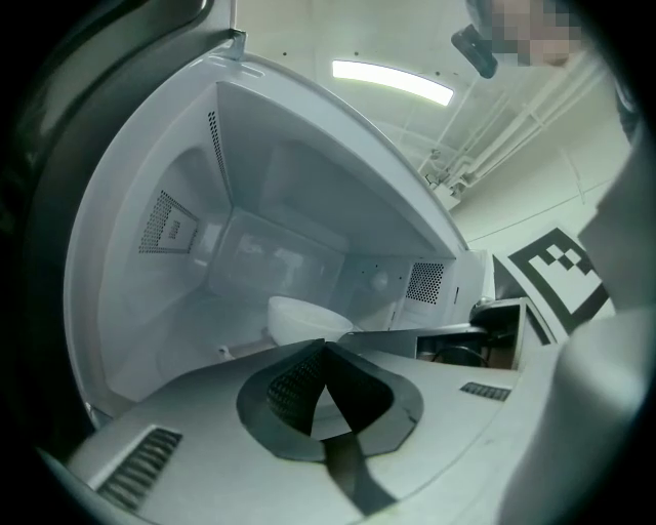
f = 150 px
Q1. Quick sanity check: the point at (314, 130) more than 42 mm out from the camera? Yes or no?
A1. Yes.

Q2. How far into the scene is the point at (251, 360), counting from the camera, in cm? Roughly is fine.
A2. The depth is 7 cm.

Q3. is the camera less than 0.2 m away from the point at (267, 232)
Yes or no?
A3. No.

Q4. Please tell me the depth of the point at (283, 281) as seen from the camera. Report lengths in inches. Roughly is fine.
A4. About 13 in.

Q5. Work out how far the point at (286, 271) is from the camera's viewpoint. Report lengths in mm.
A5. Looks like 334 mm.

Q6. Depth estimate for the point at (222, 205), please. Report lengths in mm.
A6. 206 mm from the camera.

